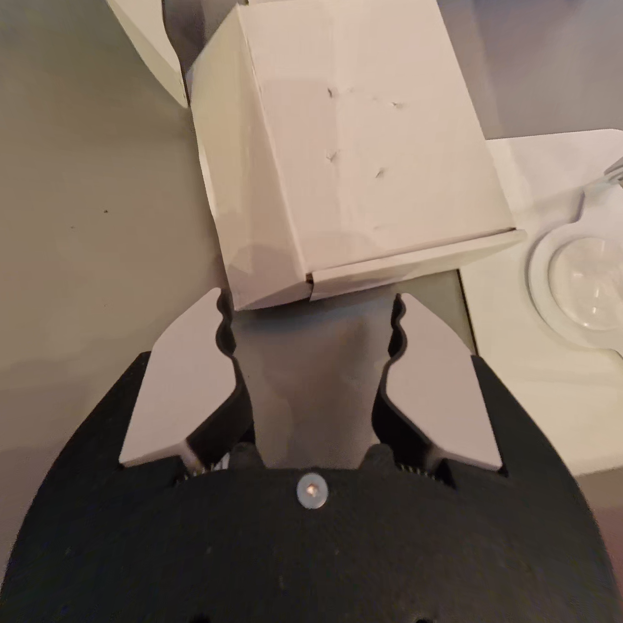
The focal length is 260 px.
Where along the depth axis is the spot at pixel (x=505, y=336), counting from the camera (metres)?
0.170 metres

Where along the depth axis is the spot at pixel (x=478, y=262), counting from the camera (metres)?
0.176 metres

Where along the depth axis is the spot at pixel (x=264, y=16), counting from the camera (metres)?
0.129 metres

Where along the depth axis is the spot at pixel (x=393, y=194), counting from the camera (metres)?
0.123 metres

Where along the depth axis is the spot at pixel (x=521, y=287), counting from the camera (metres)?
0.175 metres

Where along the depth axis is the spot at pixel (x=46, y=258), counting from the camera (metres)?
0.162 metres

